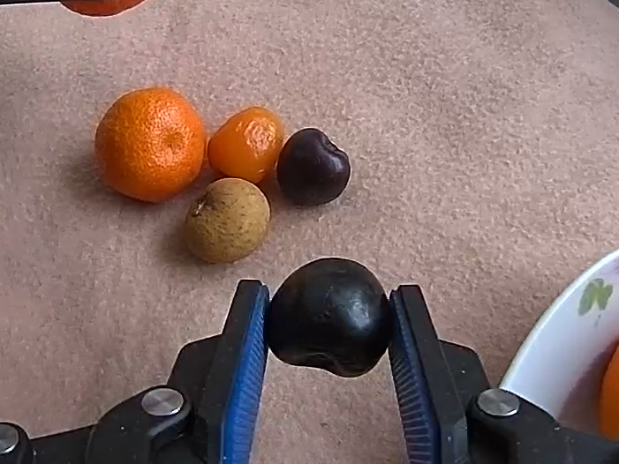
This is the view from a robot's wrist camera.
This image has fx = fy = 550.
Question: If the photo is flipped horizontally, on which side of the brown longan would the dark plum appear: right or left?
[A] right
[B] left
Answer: [B]

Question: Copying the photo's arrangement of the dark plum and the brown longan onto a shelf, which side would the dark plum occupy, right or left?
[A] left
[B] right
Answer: [B]

